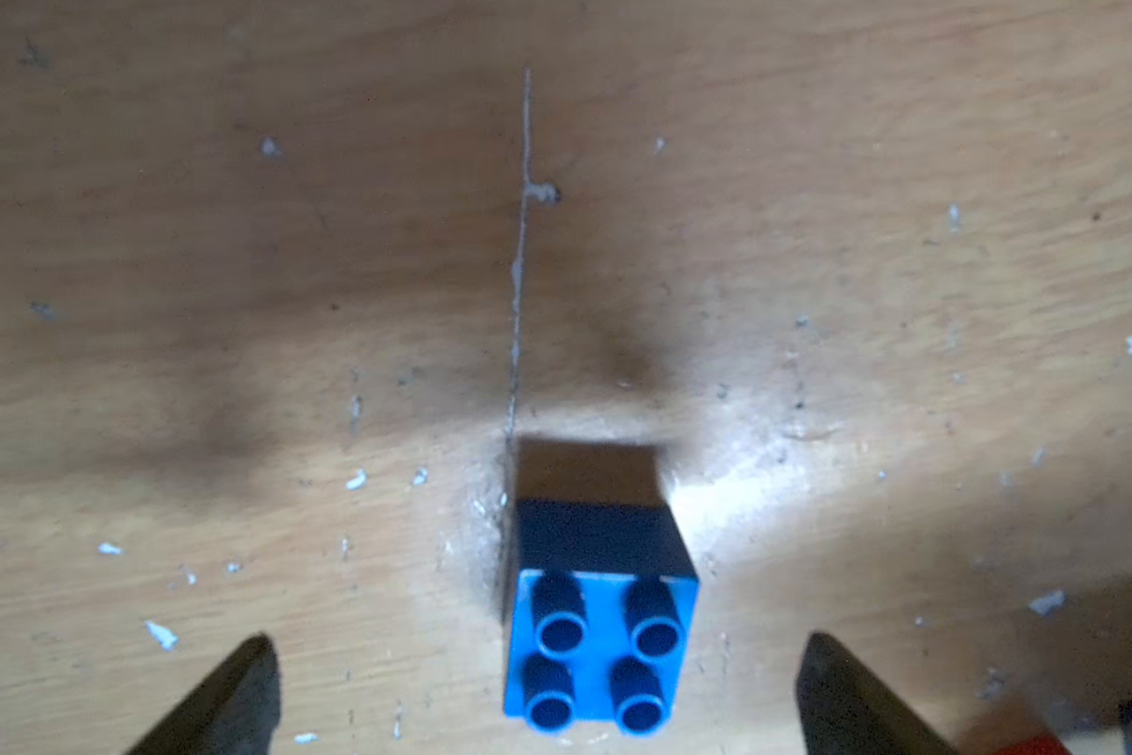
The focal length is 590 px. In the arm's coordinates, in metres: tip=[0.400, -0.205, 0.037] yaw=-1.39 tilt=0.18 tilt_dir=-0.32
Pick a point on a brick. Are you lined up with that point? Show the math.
Brick: pixel (601, 653)
Spot straight below the gripper: (513, 623)
Offset right in the image ≈ 0.015 m
Offset up in the image ≈ -0.006 m
Image right, in the arm's axes = (cos(yaw), sin(yaw)) = (cos(-1.39), sin(-1.39)) = (0.180, -0.984)
Image up, in the arm's axes = (-sin(yaw), cos(yaw)) = (0.984, 0.180)
Move = offset right × image right + offset up × image up = 0.015 × (0.180, -0.984) + (-0.006) × (0.984, 0.180) = (-0.003, -0.016) m
Goal = tip + move = (0.400, -0.205) + (-0.003, -0.016) = (0.397, -0.221) m
Length of the move = √((-0.003)² + (-0.016)²) = 0.016 m
Lined up (within 0.02 m)? 0.016 < 0.02, so yes
